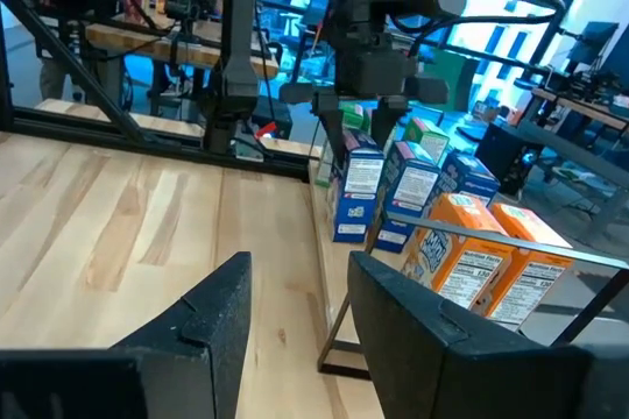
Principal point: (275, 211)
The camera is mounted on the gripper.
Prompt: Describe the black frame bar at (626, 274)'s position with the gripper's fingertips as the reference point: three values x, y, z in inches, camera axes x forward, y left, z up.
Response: 7.1, -10.3, -1.3

